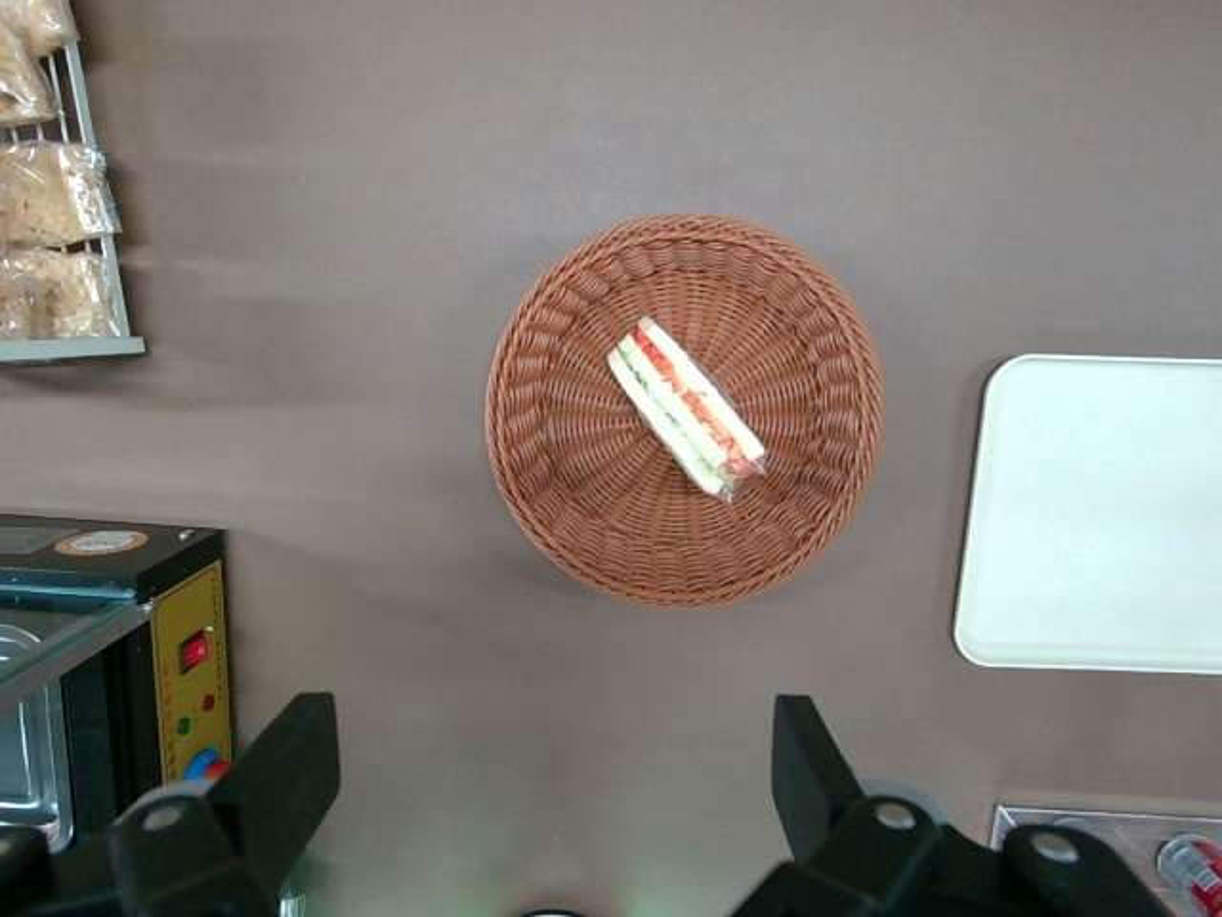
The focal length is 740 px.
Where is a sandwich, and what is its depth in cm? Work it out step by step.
Location: (688, 409)
Edge pixels: (655, 434), (714, 386)
Size in pixels = √((714 - 655)² + (434 - 386)²) = 76 px
Actual size ≈ 5.2 cm
Distance = focal length · actual size / size in pixels = 740 · 5.2 / 76 = 50.6 cm
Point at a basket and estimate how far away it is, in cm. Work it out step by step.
Location: (573, 478)
Edge pixels: (485, 411), (881, 411)
Size in pixels = 881 - 485 = 396 px
Actual size ≈ 29.2 cm
Distance = focal length · actual size / size in pixels = 740 · 29.2 / 396 = 54.6 cm
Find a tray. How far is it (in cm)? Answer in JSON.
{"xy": [1098, 516], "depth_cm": 61.1}
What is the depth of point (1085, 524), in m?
0.613
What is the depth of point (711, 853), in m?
0.685
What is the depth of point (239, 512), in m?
0.632
